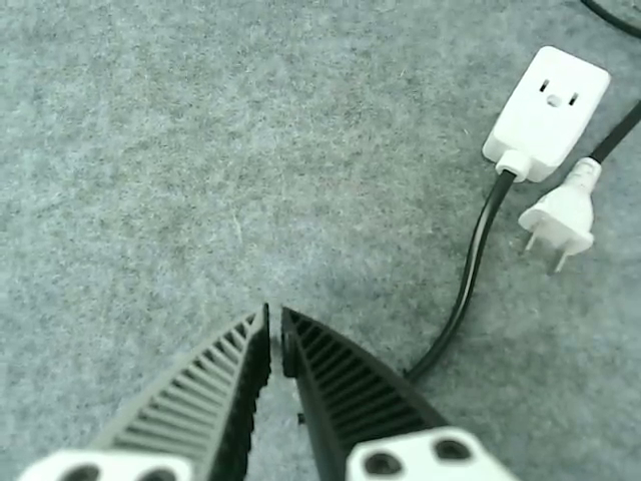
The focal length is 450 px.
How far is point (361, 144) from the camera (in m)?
0.19
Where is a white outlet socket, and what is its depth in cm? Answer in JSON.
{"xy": [547, 112], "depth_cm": 17.3}
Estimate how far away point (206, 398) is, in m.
0.09
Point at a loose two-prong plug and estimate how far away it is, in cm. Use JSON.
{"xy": [559, 218], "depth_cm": 16.8}
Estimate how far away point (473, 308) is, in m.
0.17
